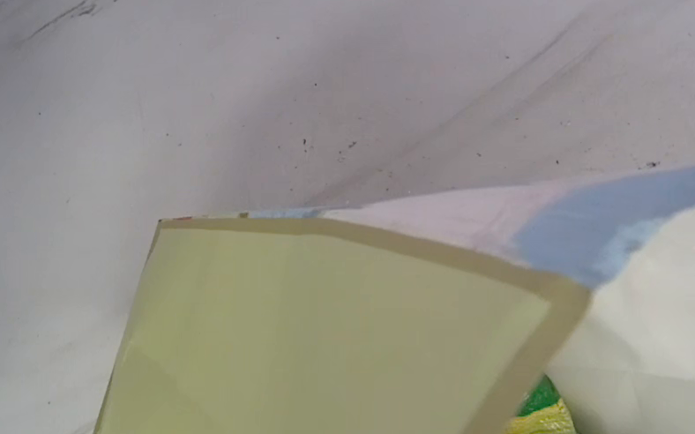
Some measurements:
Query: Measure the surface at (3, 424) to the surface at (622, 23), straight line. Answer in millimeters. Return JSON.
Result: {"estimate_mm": 514}
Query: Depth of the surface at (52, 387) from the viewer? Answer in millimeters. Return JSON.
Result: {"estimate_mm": 417}
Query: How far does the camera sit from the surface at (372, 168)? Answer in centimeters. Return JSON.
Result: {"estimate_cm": 42.6}
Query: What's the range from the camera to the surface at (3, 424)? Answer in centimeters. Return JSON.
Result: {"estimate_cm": 41.4}
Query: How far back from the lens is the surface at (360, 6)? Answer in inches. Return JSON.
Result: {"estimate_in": 18.0}
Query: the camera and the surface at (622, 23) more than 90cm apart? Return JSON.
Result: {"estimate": false}
